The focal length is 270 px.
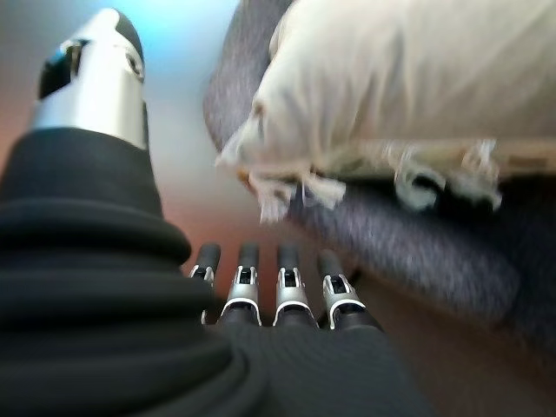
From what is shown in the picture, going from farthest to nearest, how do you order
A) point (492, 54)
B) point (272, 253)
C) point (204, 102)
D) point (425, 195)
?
point (272, 253) > point (204, 102) > point (425, 195) > point (492, 54)

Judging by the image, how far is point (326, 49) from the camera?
26.0 centimetres

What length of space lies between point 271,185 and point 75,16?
0.678m

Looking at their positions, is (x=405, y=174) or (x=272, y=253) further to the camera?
(x=272, y=253)

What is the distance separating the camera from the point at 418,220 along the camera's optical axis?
0.305 metres

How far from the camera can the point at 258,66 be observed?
1.926 feet

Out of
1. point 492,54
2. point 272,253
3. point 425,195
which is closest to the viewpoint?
point 492,54

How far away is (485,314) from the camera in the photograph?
29.3 centimetres

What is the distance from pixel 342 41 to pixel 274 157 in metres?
0.124

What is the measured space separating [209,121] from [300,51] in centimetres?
28.1

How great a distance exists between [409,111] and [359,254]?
14.8 cm

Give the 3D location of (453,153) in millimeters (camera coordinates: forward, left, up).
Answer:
(266, -188, 36)

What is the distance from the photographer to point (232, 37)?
625mm

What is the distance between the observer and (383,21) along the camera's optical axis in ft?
0.822

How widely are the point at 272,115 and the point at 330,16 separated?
112mm

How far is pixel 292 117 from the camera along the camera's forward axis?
264 millimetres

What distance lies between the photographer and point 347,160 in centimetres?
29.8

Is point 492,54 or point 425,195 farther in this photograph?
point 425,195

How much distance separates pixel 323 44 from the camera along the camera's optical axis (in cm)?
26.2

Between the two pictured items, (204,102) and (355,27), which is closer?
(355,27)

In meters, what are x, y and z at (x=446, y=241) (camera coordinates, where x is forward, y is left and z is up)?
(0.291, -0.199, -0.054)

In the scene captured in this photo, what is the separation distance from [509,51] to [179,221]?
0.758 metres

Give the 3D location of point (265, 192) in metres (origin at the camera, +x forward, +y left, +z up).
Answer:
(0.307, -0.008, -0.002)
